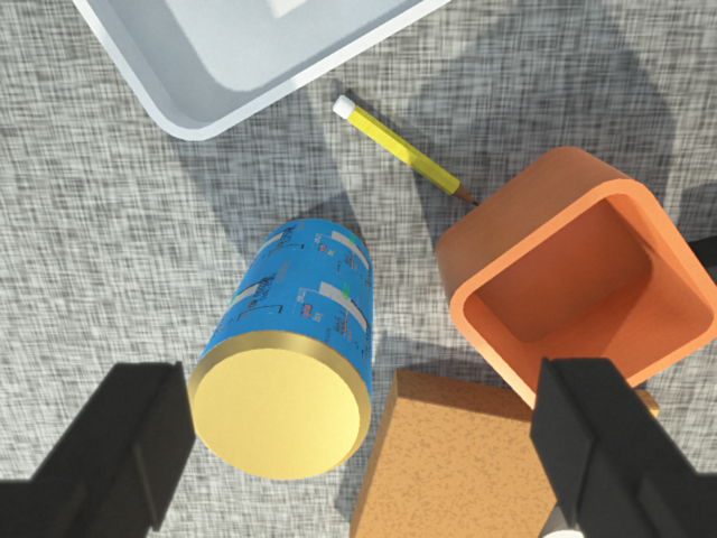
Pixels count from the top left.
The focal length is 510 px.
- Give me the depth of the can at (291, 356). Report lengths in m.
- 0.168 m.
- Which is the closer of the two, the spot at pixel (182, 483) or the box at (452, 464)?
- The box at (452, 464).
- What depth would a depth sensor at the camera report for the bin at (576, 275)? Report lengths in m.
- 0.282 m.
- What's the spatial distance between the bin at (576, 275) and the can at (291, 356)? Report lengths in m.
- 0.184 m.
